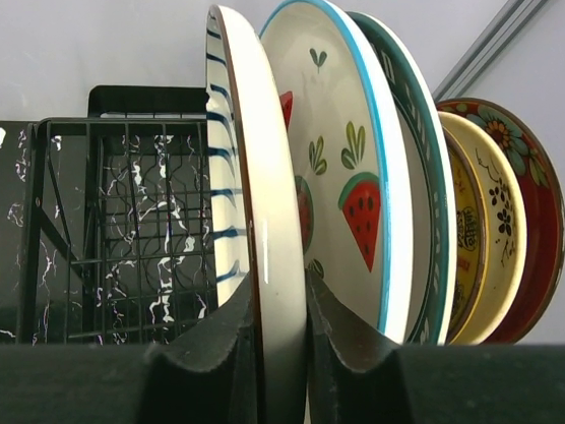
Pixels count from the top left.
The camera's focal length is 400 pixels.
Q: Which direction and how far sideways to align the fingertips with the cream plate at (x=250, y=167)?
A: Left: 0.7 cm.
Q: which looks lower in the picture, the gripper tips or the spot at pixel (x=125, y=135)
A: The gripper tips.
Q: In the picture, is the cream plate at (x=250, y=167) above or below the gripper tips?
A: Above.
